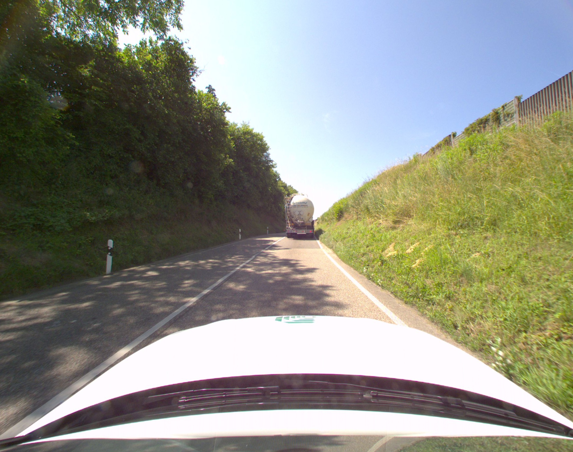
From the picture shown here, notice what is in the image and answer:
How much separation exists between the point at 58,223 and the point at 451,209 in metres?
11.6

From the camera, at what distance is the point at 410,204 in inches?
358

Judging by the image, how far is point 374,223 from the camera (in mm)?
10768

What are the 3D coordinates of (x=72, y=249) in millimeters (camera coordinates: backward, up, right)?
(-7975, -724, -6571)

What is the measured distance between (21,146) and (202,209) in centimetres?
1293

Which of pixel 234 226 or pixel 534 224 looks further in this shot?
pixel 234 226

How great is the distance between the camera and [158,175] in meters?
16.1

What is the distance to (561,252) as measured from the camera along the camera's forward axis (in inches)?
147

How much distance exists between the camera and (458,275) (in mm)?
4616

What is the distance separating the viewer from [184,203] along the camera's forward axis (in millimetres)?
15988

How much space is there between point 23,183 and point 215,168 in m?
16.1

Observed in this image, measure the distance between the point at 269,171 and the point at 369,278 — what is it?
92.7 feet

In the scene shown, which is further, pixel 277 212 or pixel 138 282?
pixel 277 212

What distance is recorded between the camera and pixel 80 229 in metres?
8.90

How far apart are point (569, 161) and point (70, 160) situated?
51.5ft

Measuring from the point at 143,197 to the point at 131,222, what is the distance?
2.14m

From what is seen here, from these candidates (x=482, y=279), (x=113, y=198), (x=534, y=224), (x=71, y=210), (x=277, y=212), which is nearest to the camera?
(x=482, y=279)

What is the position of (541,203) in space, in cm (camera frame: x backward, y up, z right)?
(-461, 41, 476)

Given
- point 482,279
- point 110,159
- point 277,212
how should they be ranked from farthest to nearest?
point 277,212 > point 110,159 > point 482,279

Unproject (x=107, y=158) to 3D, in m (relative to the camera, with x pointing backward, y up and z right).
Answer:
(-12.16, 3.15, -8.48)

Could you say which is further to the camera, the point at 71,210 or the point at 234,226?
the point at 234,226

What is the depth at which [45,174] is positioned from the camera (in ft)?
30.0

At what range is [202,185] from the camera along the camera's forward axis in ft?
74.5
